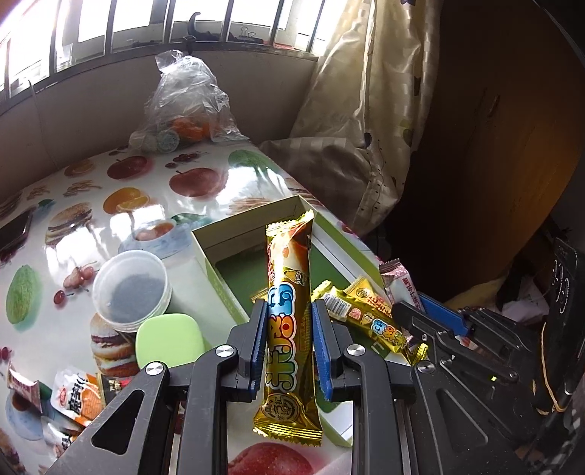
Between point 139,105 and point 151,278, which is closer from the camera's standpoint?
point 151,278

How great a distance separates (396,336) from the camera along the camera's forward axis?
184mm

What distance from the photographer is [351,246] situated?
260 millimetres

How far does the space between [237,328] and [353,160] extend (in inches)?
23.42

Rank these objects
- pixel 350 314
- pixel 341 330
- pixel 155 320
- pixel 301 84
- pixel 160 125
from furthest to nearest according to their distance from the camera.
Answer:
pixel 301 84 → pixel 160 125 → pixel 350 314 → pixel 155 320 → pixel 341 330

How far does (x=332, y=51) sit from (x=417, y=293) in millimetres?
685

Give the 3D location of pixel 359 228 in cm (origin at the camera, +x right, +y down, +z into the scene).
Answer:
(17.9, -2.6, 60.7)

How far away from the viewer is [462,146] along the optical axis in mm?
622

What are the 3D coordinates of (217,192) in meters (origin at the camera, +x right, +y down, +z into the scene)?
(-0.112, -0.068, 0.329)

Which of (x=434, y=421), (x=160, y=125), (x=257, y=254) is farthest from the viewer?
(x=160, y=125)

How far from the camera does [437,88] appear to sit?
508mm

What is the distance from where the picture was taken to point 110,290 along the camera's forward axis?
0.439 ft

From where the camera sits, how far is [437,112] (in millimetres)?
571

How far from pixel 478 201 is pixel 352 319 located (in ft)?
2.552

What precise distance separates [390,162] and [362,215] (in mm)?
168

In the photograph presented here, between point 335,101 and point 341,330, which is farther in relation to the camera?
point 335,101

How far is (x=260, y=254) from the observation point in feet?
0.862

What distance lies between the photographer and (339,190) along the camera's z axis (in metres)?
0.611

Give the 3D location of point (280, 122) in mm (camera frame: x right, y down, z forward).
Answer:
(-34, -357, 660)

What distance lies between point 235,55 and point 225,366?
63.3 centimetres

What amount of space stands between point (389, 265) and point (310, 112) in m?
0.596

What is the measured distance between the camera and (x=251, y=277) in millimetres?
240

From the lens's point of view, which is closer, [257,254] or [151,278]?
[151,278]
